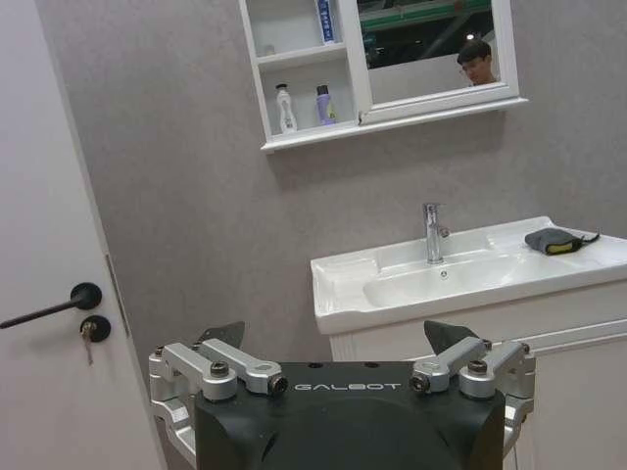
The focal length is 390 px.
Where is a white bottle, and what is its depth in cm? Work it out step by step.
Pixel: (288, 121)
Edge pixels: (280, 84), (290, 132)
Size in the image = sqrt((290 - 280)^2 + (132 - 84)^2) = 49 px
Actual size ≈ 3.9 cm
Distance = focal length * actual size / size in the image = 390 * 3.9 / 49 = 31.0 cm
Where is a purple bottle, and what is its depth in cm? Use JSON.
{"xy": [327, 117], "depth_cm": 33.1}
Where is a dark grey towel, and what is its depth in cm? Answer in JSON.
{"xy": [547, 240], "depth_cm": 31.7}
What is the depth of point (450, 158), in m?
0.358
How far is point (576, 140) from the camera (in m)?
0.359
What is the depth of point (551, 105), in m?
0.354
